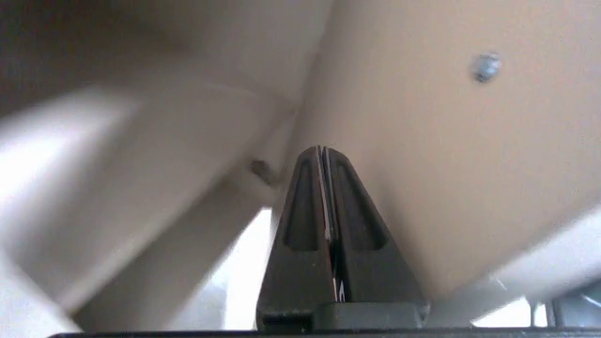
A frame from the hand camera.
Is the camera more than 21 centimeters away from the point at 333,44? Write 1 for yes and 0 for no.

1

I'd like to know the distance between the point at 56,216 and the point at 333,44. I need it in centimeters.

34.3 centimeters.

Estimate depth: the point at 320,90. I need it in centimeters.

41.3 centimeters.

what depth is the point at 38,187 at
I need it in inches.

11.2 inches.

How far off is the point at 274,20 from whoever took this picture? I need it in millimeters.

399 millimeters.

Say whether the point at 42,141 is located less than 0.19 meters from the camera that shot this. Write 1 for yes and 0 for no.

0

